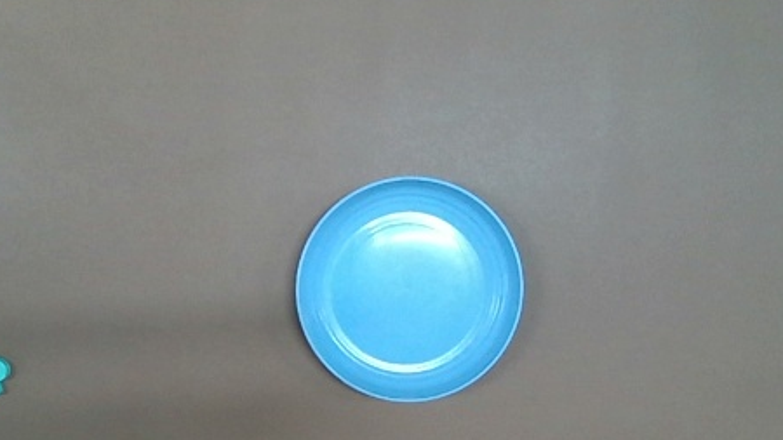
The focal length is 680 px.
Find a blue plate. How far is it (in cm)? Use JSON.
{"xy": [411, 277], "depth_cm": 60.6}
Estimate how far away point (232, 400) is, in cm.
62.7
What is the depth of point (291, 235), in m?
0.607
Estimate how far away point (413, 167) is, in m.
0.599
